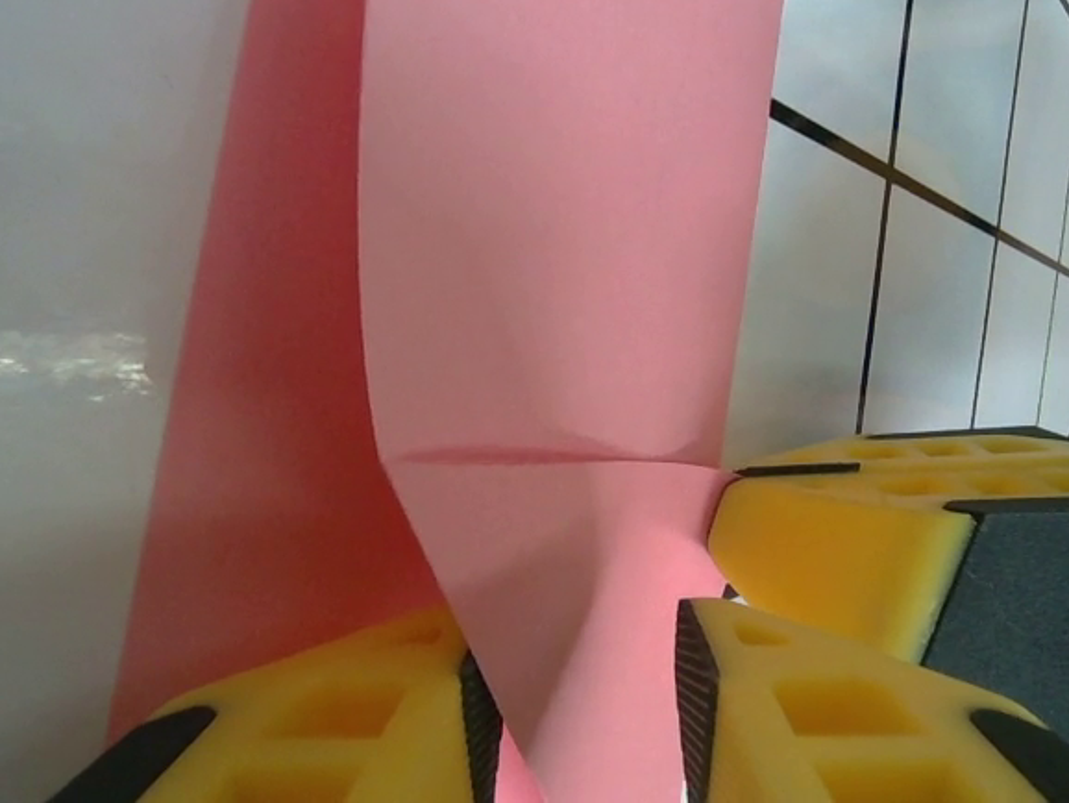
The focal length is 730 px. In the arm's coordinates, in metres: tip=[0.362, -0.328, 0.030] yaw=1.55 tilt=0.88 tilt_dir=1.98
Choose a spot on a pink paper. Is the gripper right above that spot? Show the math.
Pink paper: pixel (570, 71)
Going straight down, the gripper lands at: (559, 615)
Offset right in the picture ≈ 0.011 m
Offset up in the picture ≈ 0.073 m
Picture right, in the arm's axes = (cos(yaw), sin(yaw)) = (cos(1.55), sin(1.55)) = (0.021, 1.000)
Picture up, in the arm's axes = (-sin(yaw), cos(yaw)) = (-1.000, 0.021)
Move = offset right * picture right + offset up * picture up = 0.011 * (0.021, 1.000) + 0.073 * (-1.000, 0.021) = (-0.073, 0.013) m
New position = tip + move = (0.362, -0.328) + (-0.073, 0.013) = (0.289, -0.315) m
Length of the move = sqrt((-0.073)^2 + 0.013^2) = 0.074 m
Lined up (within 0.02 m)? 0.074 >= 0.02, so no
